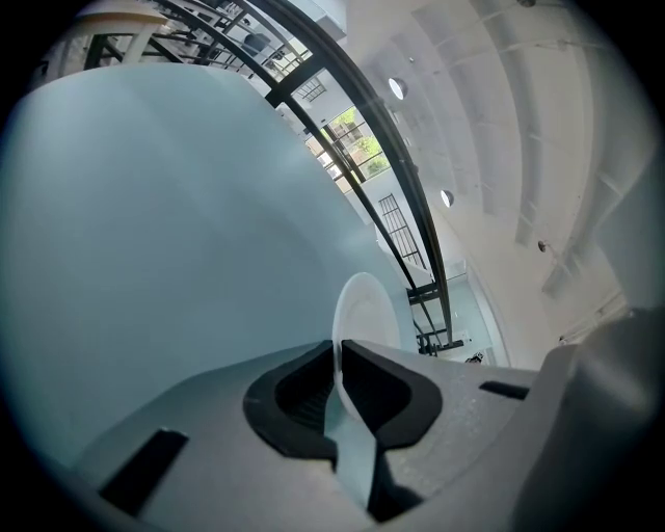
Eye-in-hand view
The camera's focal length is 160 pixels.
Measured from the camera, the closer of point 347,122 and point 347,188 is point 347,122.
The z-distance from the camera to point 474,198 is 12.5 feet.
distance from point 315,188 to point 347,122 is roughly 24.1 feet
